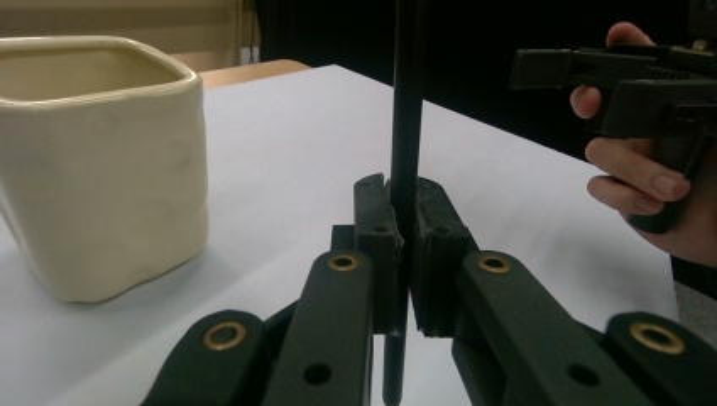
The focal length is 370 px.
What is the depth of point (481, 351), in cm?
7.4
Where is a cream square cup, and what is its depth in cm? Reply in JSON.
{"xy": [103, 141], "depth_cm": 14.3}
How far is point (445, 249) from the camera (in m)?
0.081
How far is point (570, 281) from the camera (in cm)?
27.5
